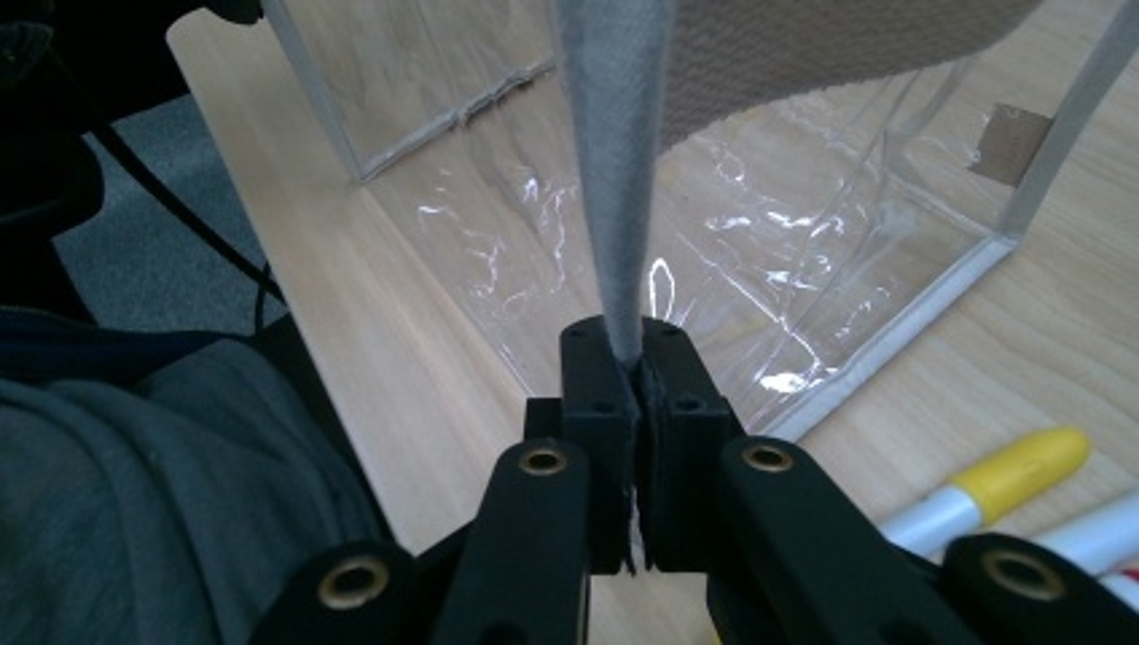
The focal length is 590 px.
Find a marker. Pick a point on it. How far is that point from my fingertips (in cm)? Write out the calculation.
Where the fingertips would meet: at (614, 356), depth ≈ 11.2 cm
Marker: at (1040, 458), depth ≈ 18.3 cm
Ahead = object depth - fingertip depth = 18.3 - 11.2 = 7.1 cm
Right of the fingertips ≈ 14.0 cm
Down from the fingertips ≈ 3.6 cm
Straight-line distance = sqrt(ahead^2 + right^2 + down^2) = sqrt(7.1^2 + 14.0^2 + 3.6^2) = 16.1 cm
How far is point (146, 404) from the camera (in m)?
0.278
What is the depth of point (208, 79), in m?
0.377
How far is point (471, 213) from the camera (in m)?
0.287
